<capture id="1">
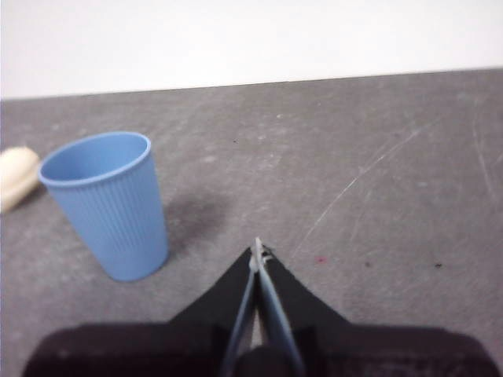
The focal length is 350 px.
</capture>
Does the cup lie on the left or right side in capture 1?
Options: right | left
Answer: left
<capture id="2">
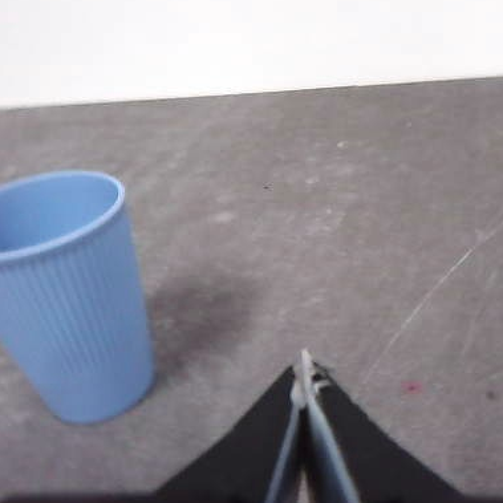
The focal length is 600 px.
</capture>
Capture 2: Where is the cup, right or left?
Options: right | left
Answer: left
